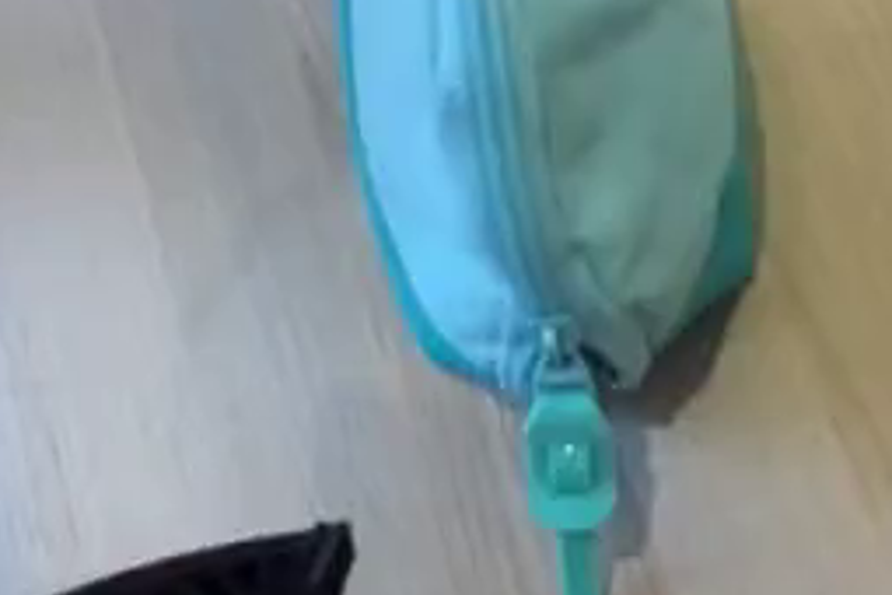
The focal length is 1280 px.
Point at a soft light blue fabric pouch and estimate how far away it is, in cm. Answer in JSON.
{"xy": [536, 19], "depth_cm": 21.8}
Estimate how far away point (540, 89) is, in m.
0.218
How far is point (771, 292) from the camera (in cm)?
29.1
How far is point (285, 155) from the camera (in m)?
0.315
